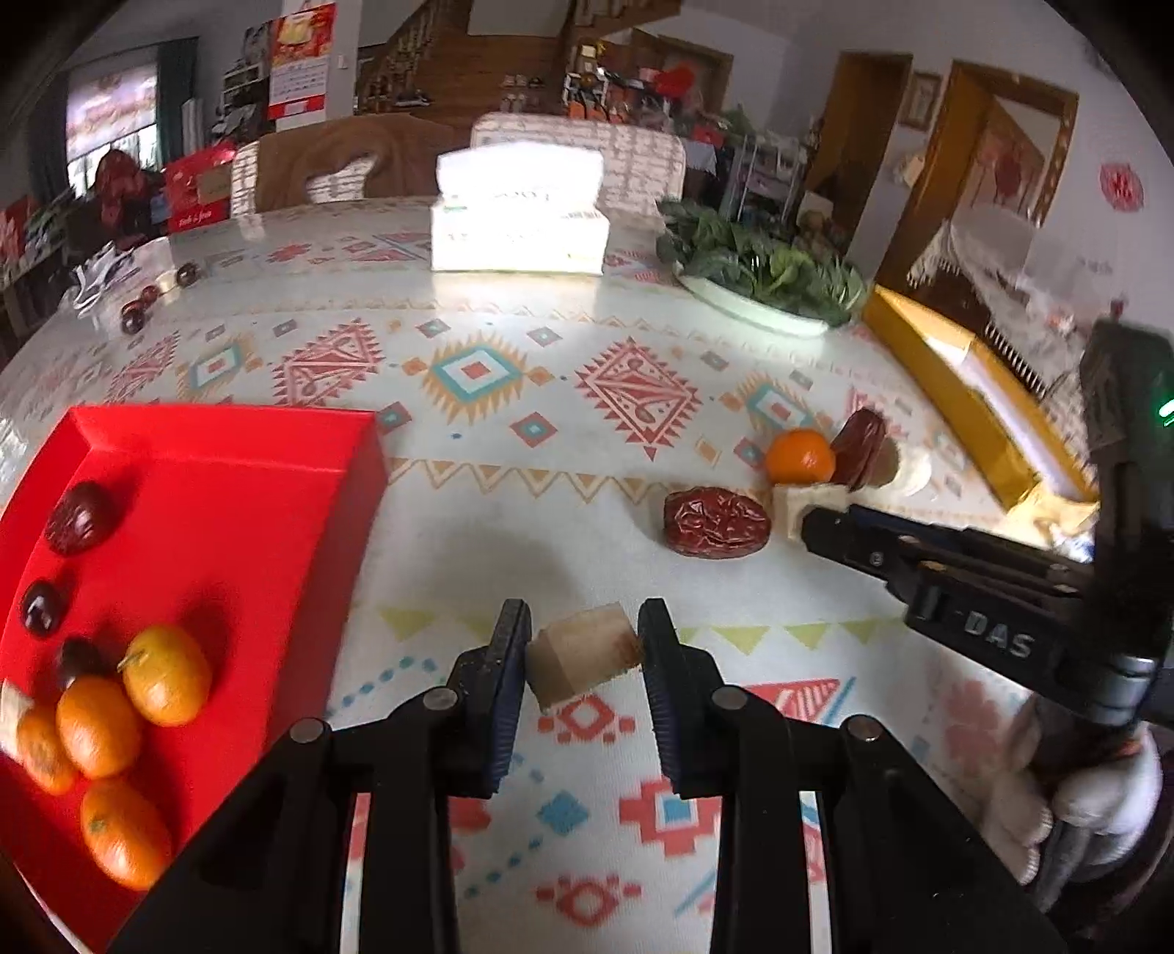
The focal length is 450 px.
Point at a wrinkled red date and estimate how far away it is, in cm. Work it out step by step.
Location: (706, 521)
Endpoints: (716, 487), (716, 558)
Span in the image = 558 - 487 = 71 px
Physical span ≈ 2.7 cm
Distance from the camera = focal length * physical span / span in the image = 450 * 2.7 / 71 = 17.1 cm
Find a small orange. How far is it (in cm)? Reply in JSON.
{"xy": [800, 455], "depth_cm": 19.0}
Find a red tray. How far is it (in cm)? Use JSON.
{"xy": [238, 541], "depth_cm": 14.3}
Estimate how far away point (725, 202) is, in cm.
313.0
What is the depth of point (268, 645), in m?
0.122
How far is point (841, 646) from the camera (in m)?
0.160
